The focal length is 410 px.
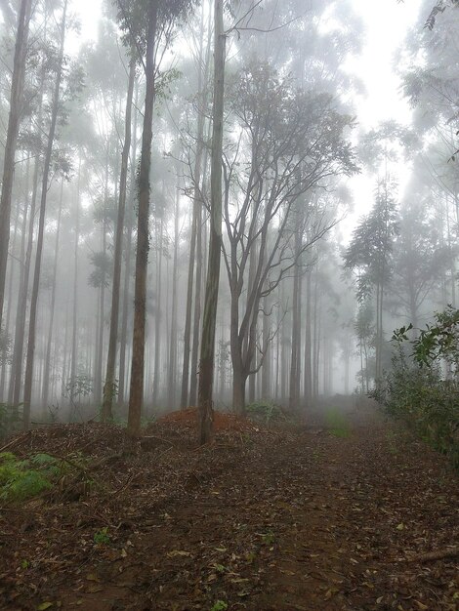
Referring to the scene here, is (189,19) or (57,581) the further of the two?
(189,19)

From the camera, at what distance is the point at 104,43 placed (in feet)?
68.6

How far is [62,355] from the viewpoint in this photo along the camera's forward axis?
5194 cm

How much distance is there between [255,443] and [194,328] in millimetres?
7692

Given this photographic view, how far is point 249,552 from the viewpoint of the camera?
11.1 feet

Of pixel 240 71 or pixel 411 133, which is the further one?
pixel 411 133

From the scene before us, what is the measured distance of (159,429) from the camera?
9.16 metres

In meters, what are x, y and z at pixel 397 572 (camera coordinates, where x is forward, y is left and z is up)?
(3.05, -1.26, -1.99)

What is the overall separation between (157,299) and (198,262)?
12133 millimetres

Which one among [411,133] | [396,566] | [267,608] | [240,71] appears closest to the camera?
[267,608]

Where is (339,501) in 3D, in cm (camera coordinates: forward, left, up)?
(491, -132, -236)

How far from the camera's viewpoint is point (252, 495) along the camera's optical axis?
5.17m

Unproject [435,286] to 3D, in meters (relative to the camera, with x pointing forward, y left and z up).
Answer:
(24.17, -12.17, 1.13)

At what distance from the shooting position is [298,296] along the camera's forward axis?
21062 millimetres

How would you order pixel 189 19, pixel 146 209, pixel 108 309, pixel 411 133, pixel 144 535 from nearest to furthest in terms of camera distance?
pixel 144 535
pixel 146 209
pixel 189 19
pixel 411 133
pixel 108 309

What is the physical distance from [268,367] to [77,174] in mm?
17478

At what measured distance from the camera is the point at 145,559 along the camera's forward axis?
3.30 metres

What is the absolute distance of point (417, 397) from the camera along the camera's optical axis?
6348mm

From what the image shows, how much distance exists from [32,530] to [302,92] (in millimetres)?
13666

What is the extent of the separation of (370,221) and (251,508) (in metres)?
18.3

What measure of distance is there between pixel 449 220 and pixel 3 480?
29464 mm

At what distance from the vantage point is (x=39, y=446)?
715 cm

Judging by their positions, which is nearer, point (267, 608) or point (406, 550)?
point (267, 608)
